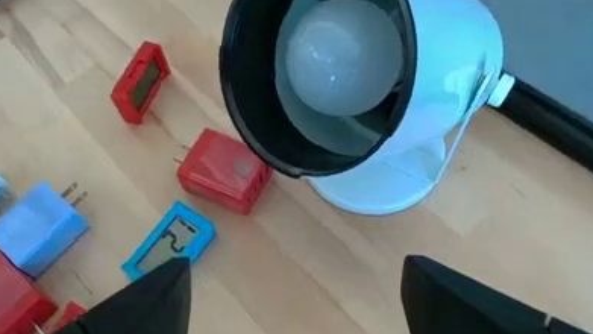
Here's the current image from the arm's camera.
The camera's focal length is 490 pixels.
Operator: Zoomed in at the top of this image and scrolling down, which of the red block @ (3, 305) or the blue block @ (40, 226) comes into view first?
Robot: the blue block
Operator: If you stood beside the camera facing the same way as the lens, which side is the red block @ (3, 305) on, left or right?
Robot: left
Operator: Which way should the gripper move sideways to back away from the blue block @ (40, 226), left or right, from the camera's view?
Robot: right
